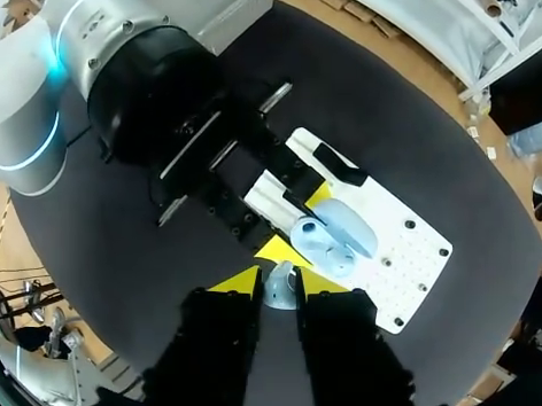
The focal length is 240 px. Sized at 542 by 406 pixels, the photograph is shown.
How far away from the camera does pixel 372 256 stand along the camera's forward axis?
0.135 metres

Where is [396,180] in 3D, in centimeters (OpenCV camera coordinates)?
(17.2, -2.9, 30.2)

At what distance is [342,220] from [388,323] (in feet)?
0.858

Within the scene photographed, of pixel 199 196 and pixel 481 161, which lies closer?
pixel 199 196

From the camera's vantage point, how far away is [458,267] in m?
0.295

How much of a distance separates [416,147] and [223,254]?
308 millimetres

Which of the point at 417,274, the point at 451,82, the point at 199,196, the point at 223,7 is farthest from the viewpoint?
the point at 451,82

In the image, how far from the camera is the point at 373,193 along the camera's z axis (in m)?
0.296

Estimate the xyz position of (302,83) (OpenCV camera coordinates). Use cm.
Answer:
(4.3, -16.8, 30.9)

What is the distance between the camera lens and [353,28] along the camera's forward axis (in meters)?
1.052

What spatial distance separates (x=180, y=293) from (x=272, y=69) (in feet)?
1.110

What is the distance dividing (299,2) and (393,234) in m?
1.457

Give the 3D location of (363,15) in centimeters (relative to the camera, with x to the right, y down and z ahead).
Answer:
(52.6, -108.8, 102.4)

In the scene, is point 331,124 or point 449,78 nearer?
point 331,124

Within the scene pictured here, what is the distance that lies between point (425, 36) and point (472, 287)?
4.327ft

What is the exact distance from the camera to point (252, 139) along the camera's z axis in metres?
0.150

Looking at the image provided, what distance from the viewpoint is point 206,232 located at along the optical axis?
0.302m

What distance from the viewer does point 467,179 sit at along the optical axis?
0.299 metres

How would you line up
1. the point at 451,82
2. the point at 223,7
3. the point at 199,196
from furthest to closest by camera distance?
the point at 451,82 → the point at 223,7 → the point at 199,196

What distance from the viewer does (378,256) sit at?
11.56 inches

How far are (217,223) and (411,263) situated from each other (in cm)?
26.9

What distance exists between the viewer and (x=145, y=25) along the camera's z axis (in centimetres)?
11.4
